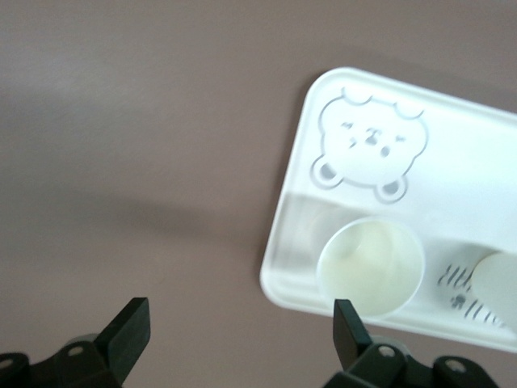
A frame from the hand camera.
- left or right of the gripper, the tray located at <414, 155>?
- Right.
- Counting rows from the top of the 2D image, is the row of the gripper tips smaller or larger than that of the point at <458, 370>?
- Smaller.
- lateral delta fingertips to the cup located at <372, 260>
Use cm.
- Right: 11.2 cm.
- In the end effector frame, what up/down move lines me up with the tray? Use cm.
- Up: 9.0 cm.
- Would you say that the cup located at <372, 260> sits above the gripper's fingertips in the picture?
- Yes.
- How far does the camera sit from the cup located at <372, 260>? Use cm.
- 28.5 cm.
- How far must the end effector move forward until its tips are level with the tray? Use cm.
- 13.2 cm.
